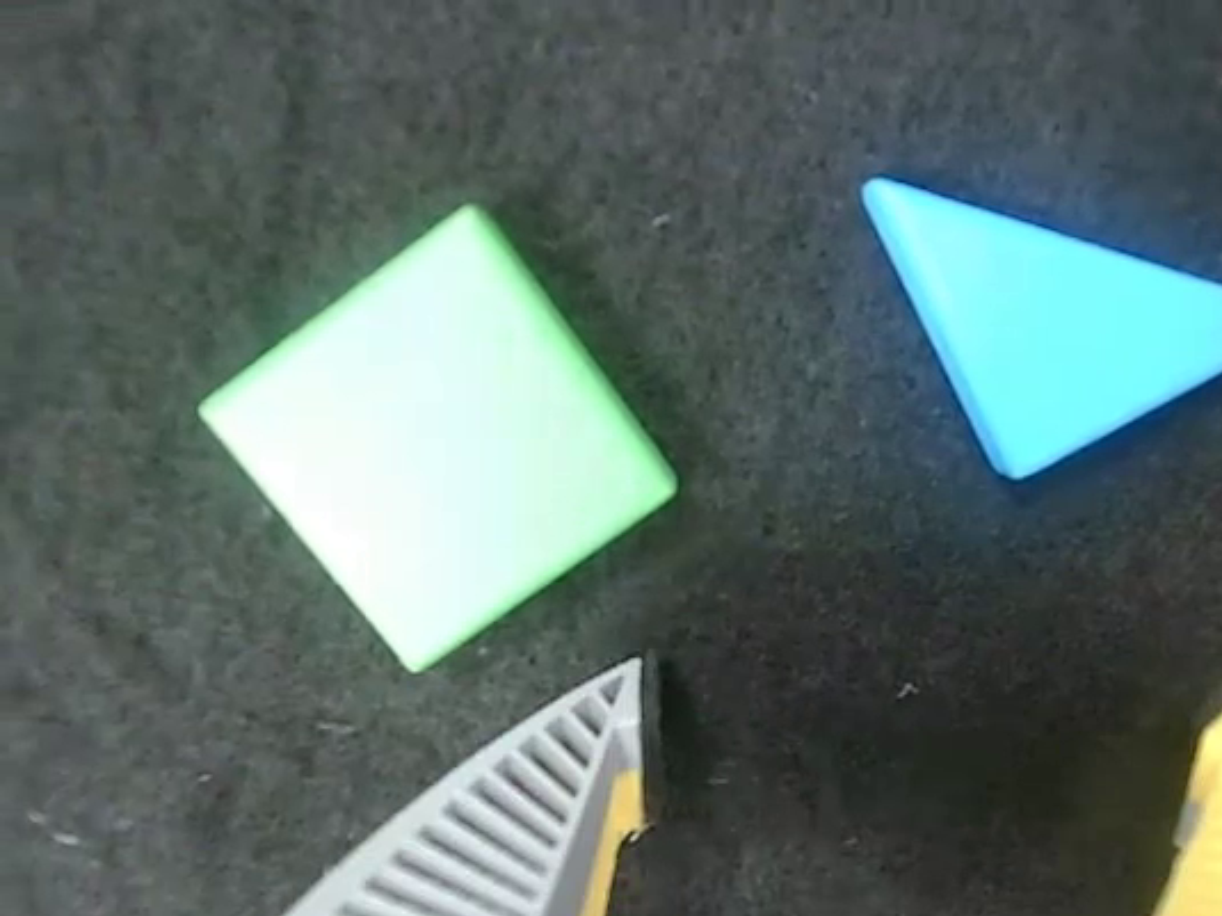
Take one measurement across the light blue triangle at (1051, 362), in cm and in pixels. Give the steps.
True size ≈ 2.4 cm
Edges: (1015, 478), (1090, 243)
Size in the image = √((1090 - 1015)² + (478 - 243)²) = 247 px
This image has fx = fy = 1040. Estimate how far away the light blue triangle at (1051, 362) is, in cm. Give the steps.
Depth = focal length × true size / size in the image = 1040 × 2.4 / 247 = 10.1 cm
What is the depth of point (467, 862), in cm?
9.5
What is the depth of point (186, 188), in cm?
10.9
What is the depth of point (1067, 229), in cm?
11.2
